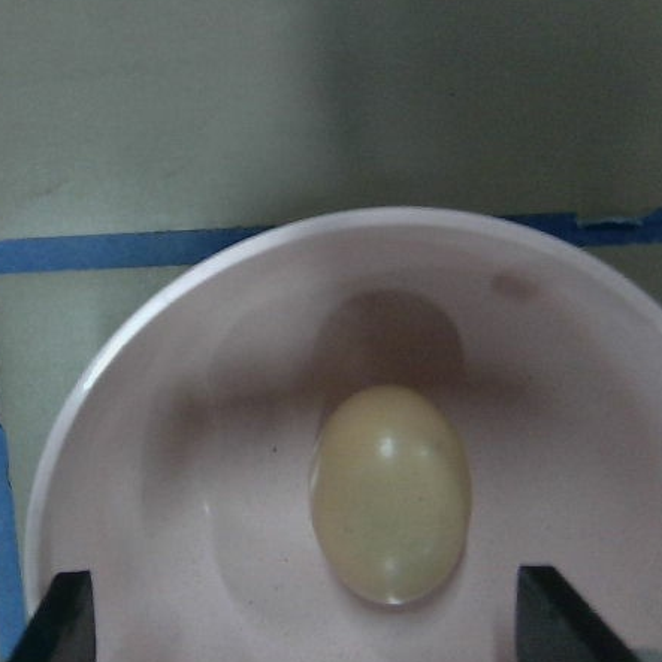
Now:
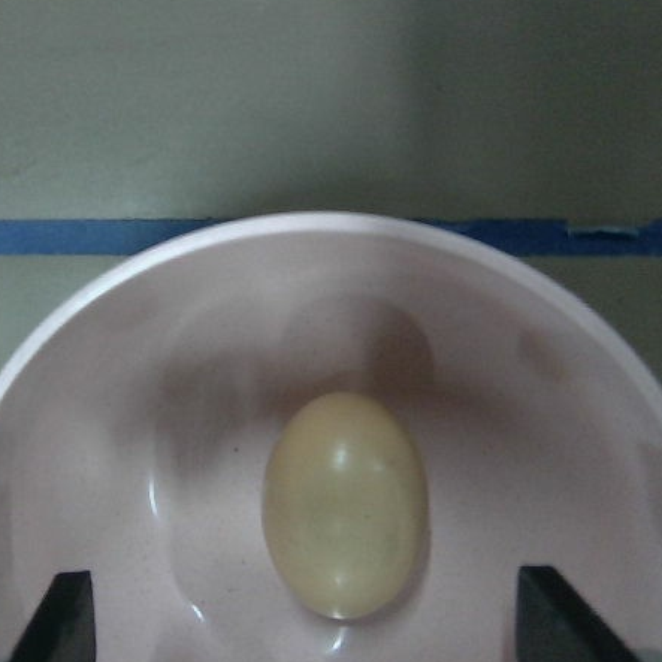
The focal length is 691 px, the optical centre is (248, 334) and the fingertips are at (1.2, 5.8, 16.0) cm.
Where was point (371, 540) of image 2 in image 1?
[419, 525]
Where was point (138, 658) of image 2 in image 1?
[192, 658]
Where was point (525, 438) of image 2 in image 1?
[563, 419]
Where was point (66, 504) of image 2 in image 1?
[121, 512]
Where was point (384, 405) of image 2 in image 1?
[423, 395]
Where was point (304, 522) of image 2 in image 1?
[352, 512]
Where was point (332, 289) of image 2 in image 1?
[370, 285]
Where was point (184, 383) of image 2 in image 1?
[224, 388]
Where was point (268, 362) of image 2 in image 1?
[305, 362]
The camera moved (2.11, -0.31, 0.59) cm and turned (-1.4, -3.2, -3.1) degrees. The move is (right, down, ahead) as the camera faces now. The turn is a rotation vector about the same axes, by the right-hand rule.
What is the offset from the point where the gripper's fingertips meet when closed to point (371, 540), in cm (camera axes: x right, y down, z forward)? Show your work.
In image 1: (419, 525)
Lens distortion: small
Without the rotation = (419, 525) rotated by (1.4, 3.2, 3.1) degrees = (449, 520)
Disparity in x = 449 - 371 = 78 px
Pixels from centre = 449 - 248 = 201 px
Depth = (focal length * move right - pixels from centre * move ahead) / disparity = (691 * 2.11 - 201 * 0.59) / 78 = (1458.01 - 118.59) / 78 = 1339.42 / 78 = 17.2 cm
Right of the camera = (x - centre x) * depth / focal length = (371 - 248) * 17.2 / 691 = 3.1 cm
Down from the camera = (y - centre y) * depth / focal length = (540 - 334) * 17.2 / 691 = 5.1 cm
Offset = (right, down, depth) - fingertips = (3.1, 5.1, 17.2) - (1.2, 5.8, 16.0) = (1.9, -0.7, 1.2) cm
Would the fingertips close on that exact spot? maybe
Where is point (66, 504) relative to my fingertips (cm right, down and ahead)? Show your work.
In image 1: (121, 512)
Lens distortion: small
Without the rotation = (121, 512) rotated by (1.4, 3.2, 3.1) degrees = (152, 487)
Disparity in x = 152 - 66 = 86 px
Pixels from centre = 152 - 248 = -96 px
Depth = (focal length * move right - pixels from centre * move ahead) / disparity = (691 * 2.11 - (-96) * 0.59) / 86 = (1458.01 - (-56.64)) / 86 = 1514.65 / 86 = 17.6 cm
Right of the camera = (x - centre x) * depth / focal length = (66 - 248) * 17.6 / 691 = -4.6 cm
Down from the camera = (y - centre y) * depth / focal length = (504 - 334) * 17.6 / 691 = 4.3 cm
Offset = (right, down, depth) - fingertips = (-4.6, 4.3, 17.6) - (1.2, 5.8, 16.0) = (-5.8, -1.5, 1.6) cm
Would the fingertips close on that exact spot? no
